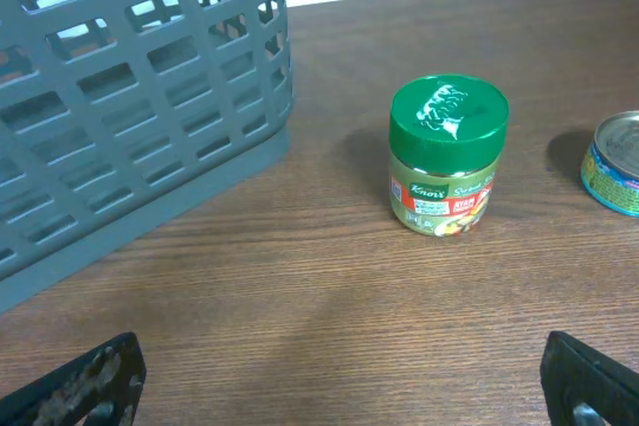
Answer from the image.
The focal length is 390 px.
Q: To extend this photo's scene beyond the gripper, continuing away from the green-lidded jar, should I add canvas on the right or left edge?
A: left
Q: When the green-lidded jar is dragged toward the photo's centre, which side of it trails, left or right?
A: right
